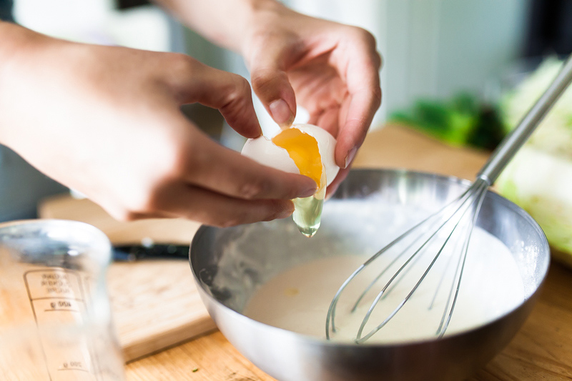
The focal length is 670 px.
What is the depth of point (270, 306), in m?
0.462
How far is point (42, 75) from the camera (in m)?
0.333
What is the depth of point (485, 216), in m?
0.472
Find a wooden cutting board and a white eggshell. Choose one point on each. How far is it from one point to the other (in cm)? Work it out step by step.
Wooden cutting board: at (171, 287), depth ~ 50.5 cm
White eggshell: at (322, 148), depth ~ 42.3 cm
Offset in the image plane ~ 14.9 cm
Depth offset = 50.5 - 42.3 = 8.2 cm
Total distance = sqrt(offset in the image plane**2 + depth offset**2) = sqrt(14.9**2 + 8.2**2) = 17.0 cm
